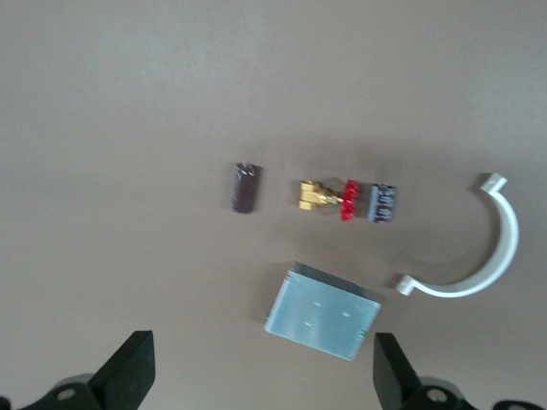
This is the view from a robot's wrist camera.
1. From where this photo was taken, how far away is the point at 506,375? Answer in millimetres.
550 millimetres
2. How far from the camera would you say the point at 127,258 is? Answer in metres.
0.544 metres
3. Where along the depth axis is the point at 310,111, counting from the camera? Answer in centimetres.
47.4 centimetres
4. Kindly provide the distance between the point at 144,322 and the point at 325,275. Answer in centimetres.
28.5 centimetres
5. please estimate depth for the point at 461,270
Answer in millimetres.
513 millimetres
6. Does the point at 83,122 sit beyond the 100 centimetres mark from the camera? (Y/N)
N
